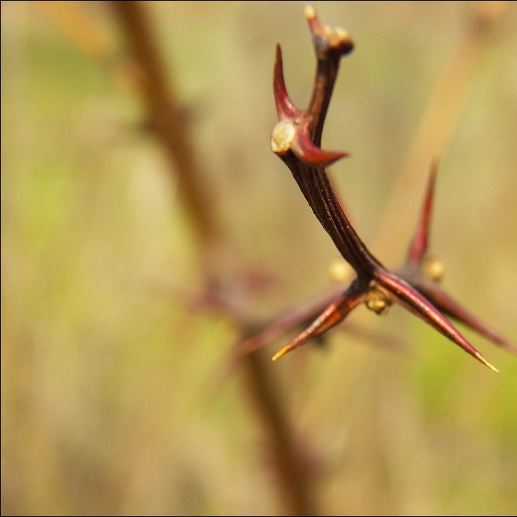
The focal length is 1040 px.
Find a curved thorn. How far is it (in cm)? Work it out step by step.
Location: (427, 313)
Endpoints: (378, 273), (498, 372)
Size in the image = √((498 − 378)² + (372 − 273)²) = 156 px
True size ≈ 1.6 cm
Depth = focal length × true size ÷ size in the image = 1040 × 1.6 ÷ 156 = 10.7 cm
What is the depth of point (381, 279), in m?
0.112
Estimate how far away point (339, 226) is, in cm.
10.2
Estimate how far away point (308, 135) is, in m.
0.096
